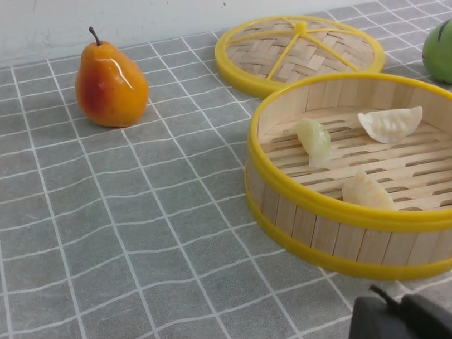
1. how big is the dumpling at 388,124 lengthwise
about 5cm
